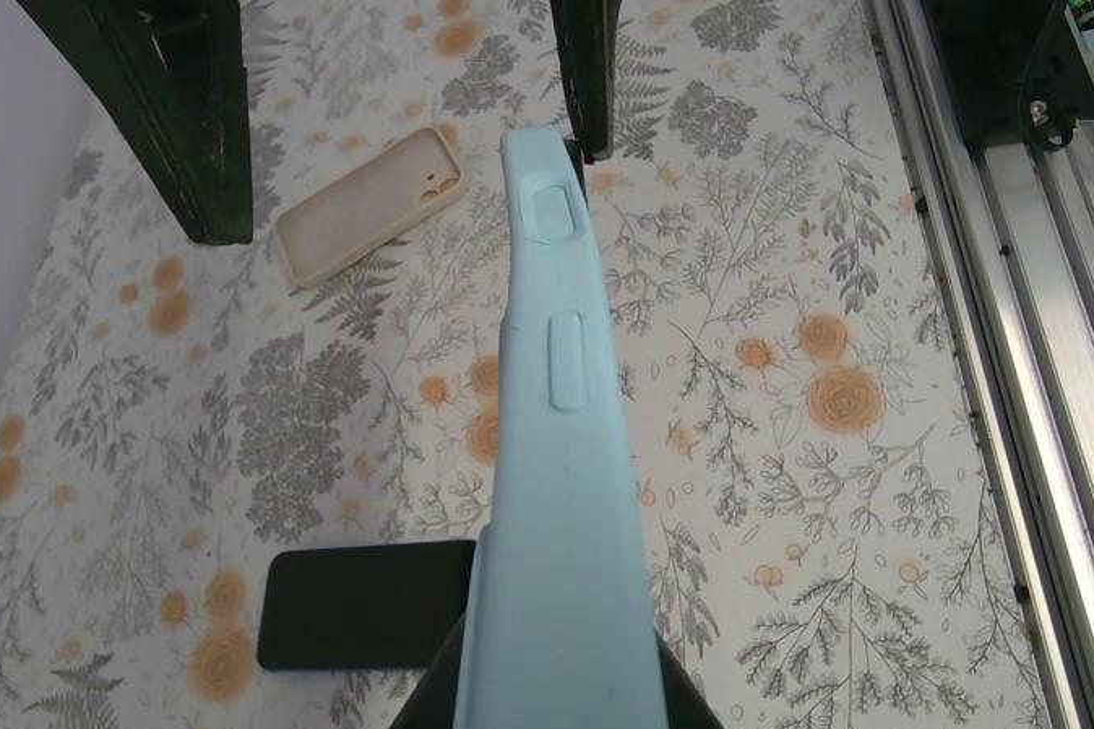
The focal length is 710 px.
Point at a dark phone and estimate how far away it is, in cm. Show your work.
Location: (362, 601)
Endpoints: (364, 546), (367, 668)
Apparent span = sqrt((367 - 364)^2 + (668 - 546)^2) = 122 px
Real span ≈ 6.9 cm
Distance = focal length * real span / apparent span = 710 * 6.9 / 122 = 40.2 cm
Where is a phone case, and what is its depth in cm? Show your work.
Location: (406, 185)
Endpoints: (284, 258), (453, 154)
Apparent span = sqrt((453 - 284)^2 + (258 - 154)^2) = 198 px
Real span ≈ 15.3 cm
Distance = focal length * real span / apparent span = 710 * 15.3 / 198 = 54.9 cm
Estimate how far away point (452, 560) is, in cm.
40.7
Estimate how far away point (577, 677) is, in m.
0.06
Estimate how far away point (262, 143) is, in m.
0.60
